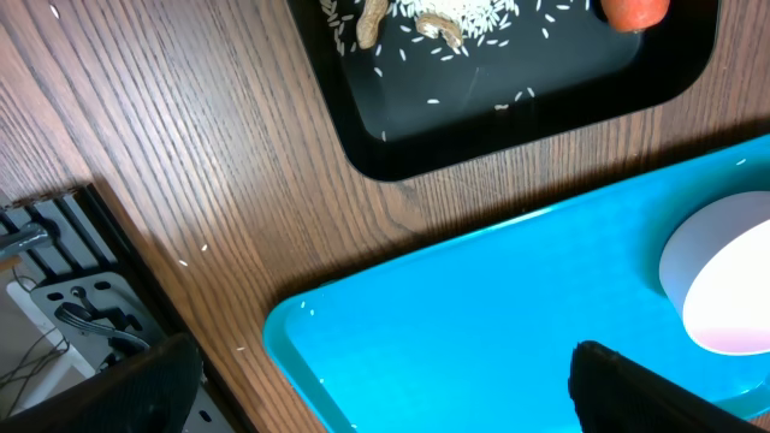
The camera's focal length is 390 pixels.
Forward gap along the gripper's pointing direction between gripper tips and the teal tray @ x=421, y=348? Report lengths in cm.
approximately 17.8cm
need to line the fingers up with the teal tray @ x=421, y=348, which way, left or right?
right
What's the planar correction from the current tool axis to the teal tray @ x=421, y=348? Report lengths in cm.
right: 3.0cm; down: 17.3cm
